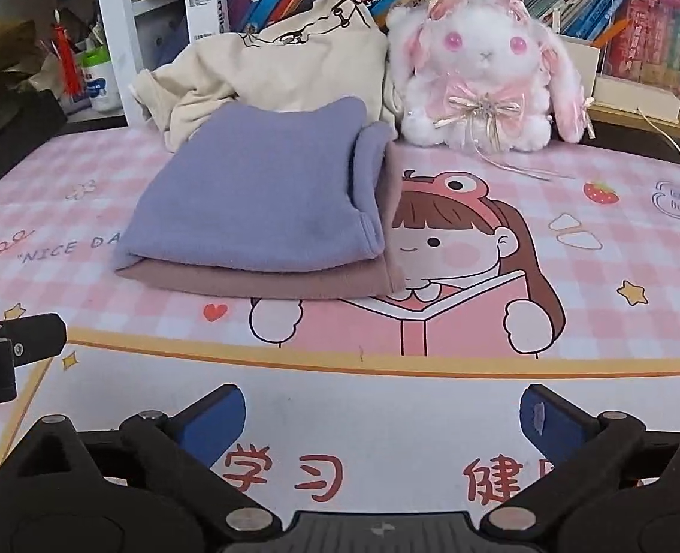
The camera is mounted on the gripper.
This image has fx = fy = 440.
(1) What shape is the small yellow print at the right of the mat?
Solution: A five-pointed star.
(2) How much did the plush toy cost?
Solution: I can't tell its price from the photo.
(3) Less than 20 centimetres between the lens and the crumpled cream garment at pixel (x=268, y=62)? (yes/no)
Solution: No
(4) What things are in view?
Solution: Folded purple and brownish-pink fabric, a cream garment, a plush rabbit, books, a small white and green container, and a printed desk mat, with a gripper at the bottom.
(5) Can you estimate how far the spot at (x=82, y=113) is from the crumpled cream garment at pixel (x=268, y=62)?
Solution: 39 centimetres
